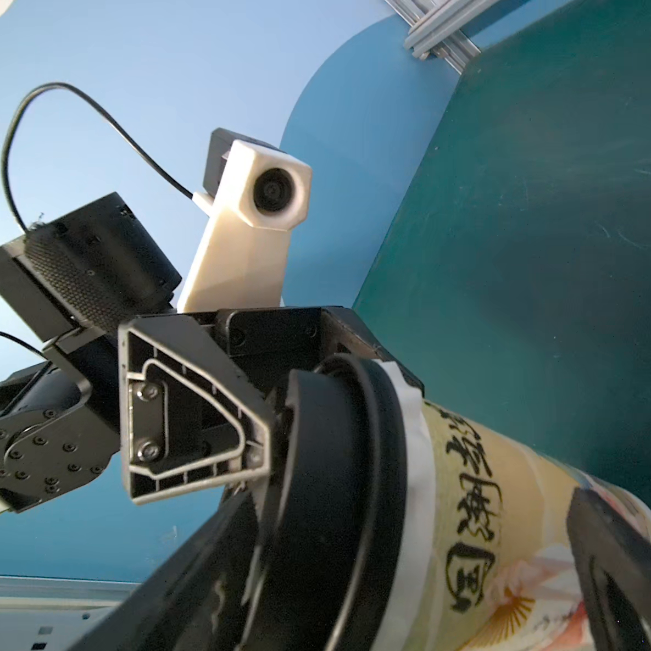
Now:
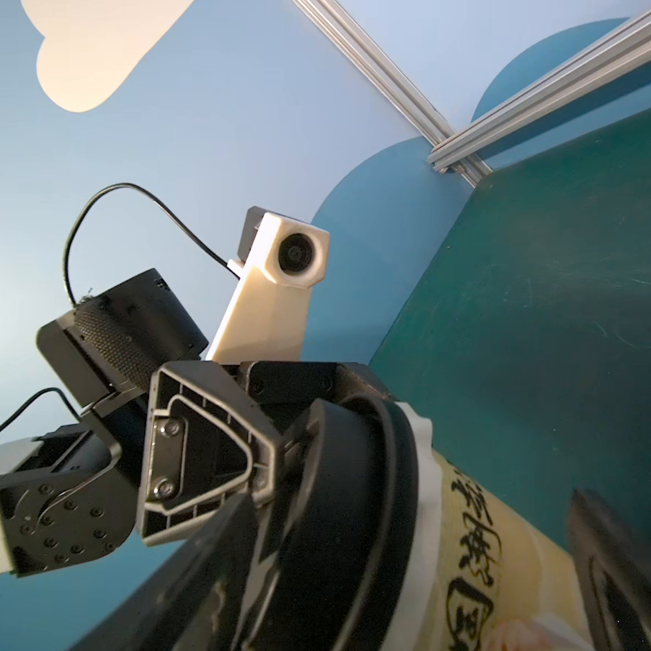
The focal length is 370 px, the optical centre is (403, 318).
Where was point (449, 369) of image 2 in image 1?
[445, 284]
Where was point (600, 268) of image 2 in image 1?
[604, 160]
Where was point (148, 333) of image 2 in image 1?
moved
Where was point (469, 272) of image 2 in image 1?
[461, 176]
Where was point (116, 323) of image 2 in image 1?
moved
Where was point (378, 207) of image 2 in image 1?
[354, 110]
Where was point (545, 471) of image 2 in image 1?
[547, 380]
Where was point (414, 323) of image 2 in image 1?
[406, 237]
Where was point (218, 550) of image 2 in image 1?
on the gripper
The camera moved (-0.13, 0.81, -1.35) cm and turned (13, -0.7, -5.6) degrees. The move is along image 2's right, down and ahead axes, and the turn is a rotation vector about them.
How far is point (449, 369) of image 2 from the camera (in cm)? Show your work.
Match in image 1: (445, 284)
Lens distortion: small
Without the rotation = (445, 284) rotated by (-13, 0.7, 5.6) degrees = (449, 373)
Parallax in y = 373 - 369 = 4 px, too small to triangulate
Estimated depth ≈ 41.6 cm
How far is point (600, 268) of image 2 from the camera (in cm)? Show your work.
Match in image 1: (604, 160)
Lens distortion: small, but non-square pixels can throw off triangulation
Estimated depth ≈ 30.6 cm
